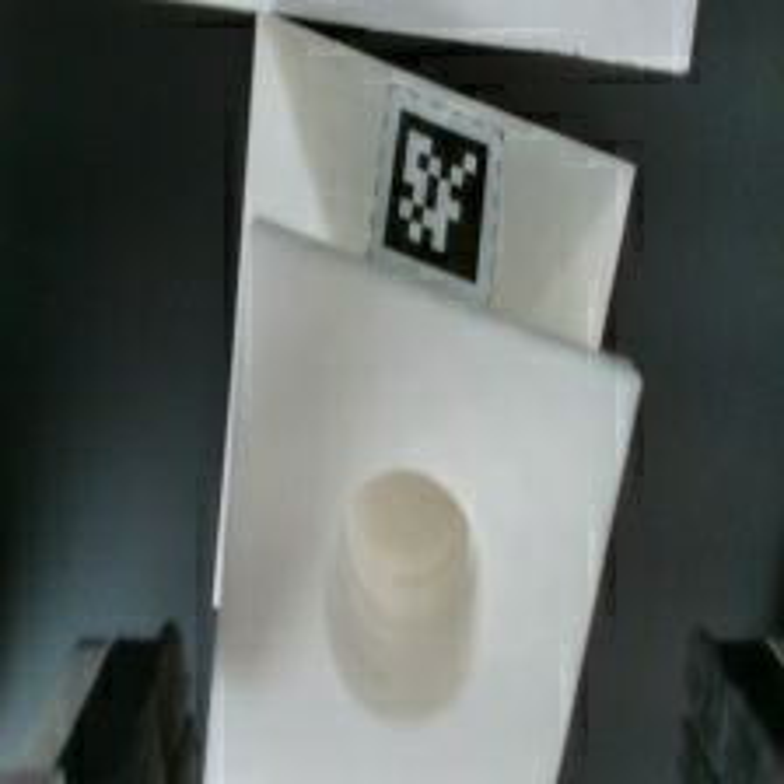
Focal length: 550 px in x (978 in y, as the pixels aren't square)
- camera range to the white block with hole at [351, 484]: 0.082m
